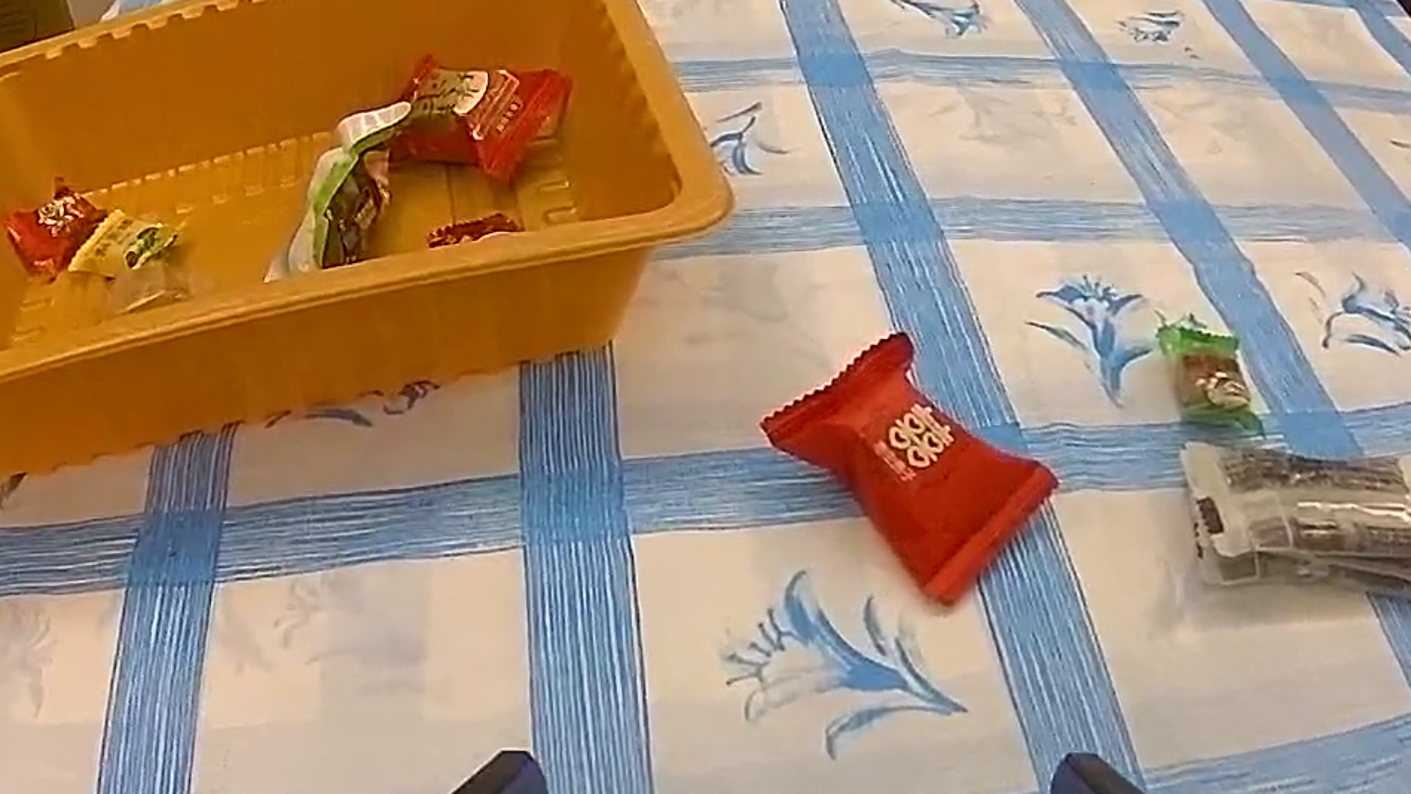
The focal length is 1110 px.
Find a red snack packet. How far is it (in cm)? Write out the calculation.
Location: (940, 491)
Endpoints: (832, 380), (1000, 544)
Size in pixels = sqrt((1000 - 832)^2 + (544 - 380)^2) = 235 px
True size ≈ 6.3 cm
Depth = focal length * true size / size in pixels = 1110 * 6.3 / 235 = 29.8 cm
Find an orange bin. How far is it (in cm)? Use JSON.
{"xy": [197, 115], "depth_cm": 38.2}
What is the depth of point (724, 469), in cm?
31.4
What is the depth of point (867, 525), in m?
0.305
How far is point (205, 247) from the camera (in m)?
0.362
